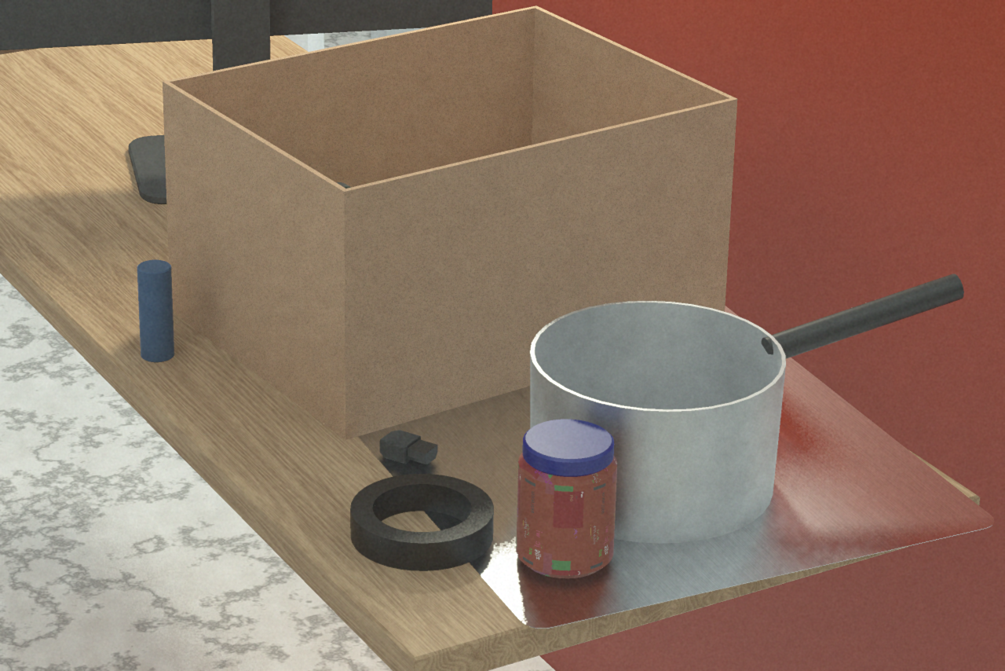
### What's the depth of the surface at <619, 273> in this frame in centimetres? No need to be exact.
231 cm

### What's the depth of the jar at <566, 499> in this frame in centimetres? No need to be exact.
197 cm

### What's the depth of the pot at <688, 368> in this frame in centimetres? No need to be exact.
220 cm

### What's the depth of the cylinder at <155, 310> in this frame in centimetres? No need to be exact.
230 cm

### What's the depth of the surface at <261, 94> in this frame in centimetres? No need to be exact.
239 cm

